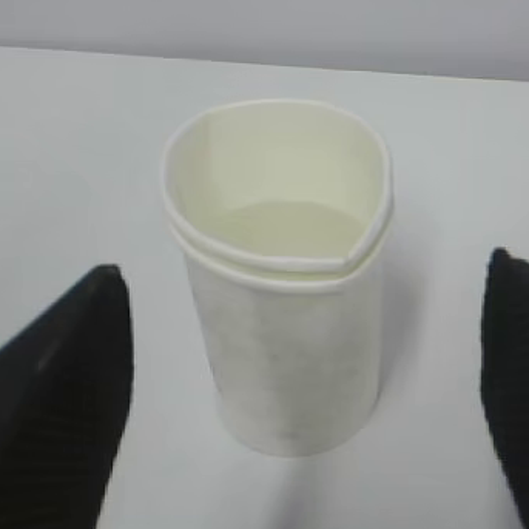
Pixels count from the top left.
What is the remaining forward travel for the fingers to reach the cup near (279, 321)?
roughly 5.8 cm

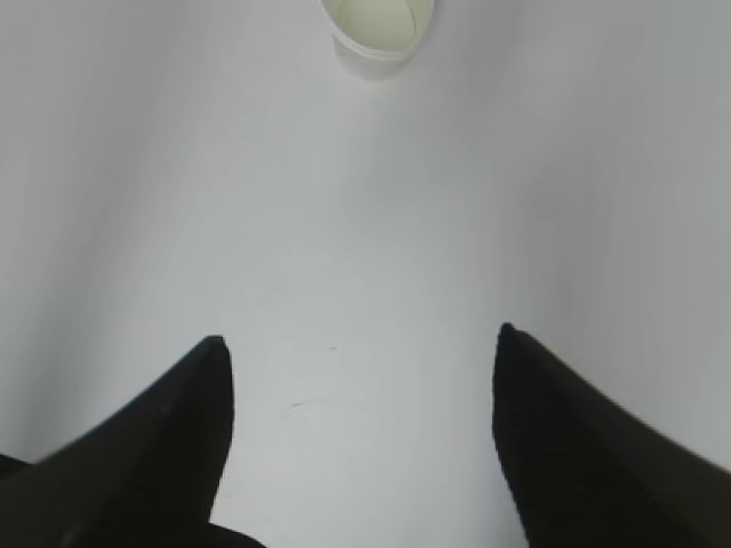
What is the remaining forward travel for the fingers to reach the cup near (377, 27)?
roughly 32.0 cm

